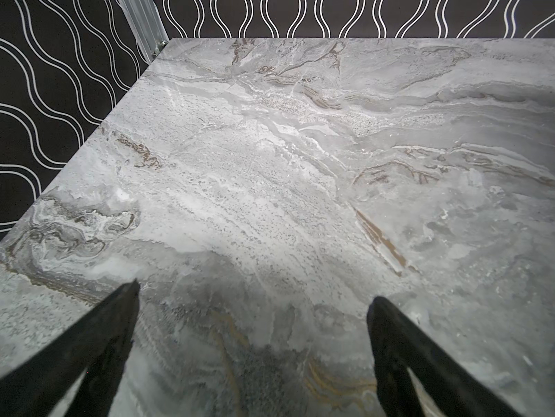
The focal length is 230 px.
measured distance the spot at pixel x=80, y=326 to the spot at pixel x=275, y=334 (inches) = 4
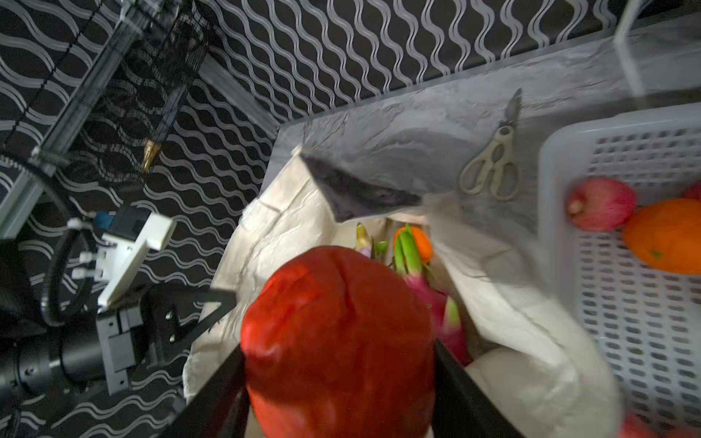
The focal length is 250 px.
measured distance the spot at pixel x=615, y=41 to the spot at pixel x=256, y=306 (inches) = 23
